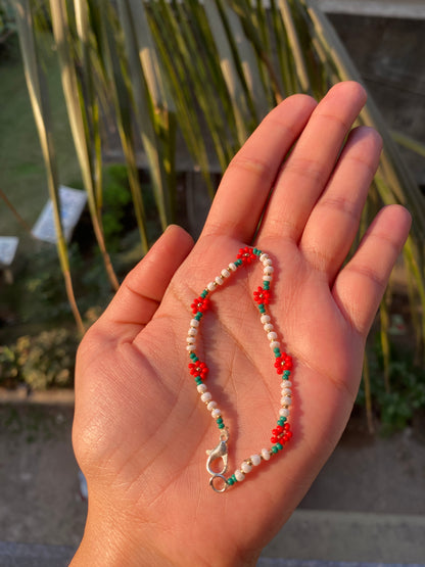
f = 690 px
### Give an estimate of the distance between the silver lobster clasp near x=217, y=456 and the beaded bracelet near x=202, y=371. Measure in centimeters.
3.3 centimeters.

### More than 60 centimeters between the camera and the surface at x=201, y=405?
No.

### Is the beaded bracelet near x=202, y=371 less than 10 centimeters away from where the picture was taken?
No.

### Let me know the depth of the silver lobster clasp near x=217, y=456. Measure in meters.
0.251 meters.

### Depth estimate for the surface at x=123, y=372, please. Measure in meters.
0.257 meters.

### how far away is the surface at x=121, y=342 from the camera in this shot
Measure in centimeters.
26.7 centimeters.

